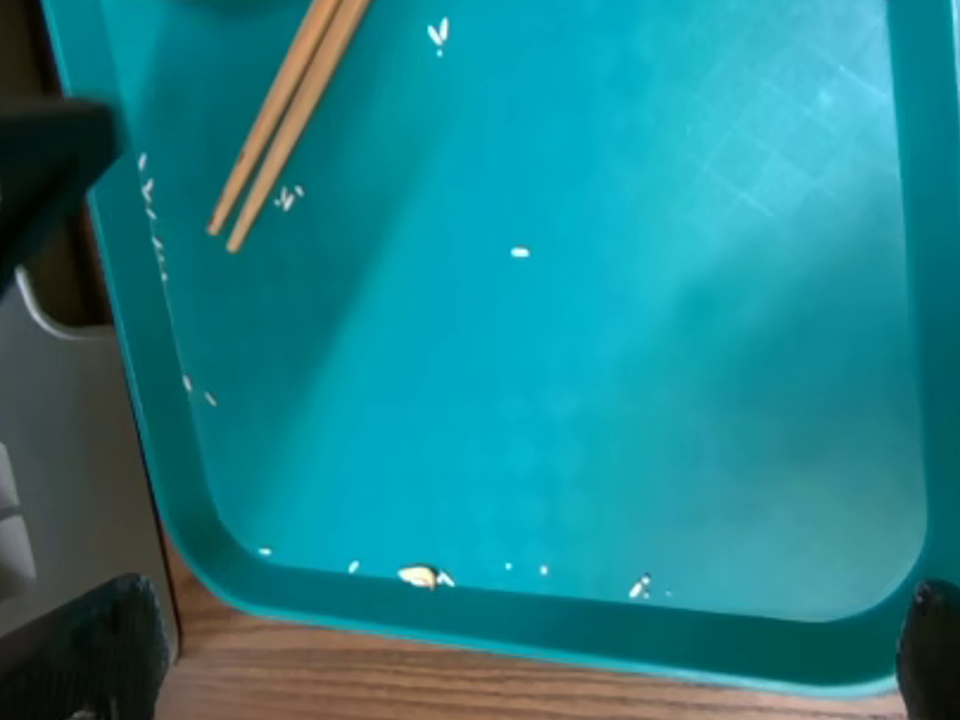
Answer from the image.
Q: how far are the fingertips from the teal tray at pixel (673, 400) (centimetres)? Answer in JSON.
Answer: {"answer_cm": 13.5}
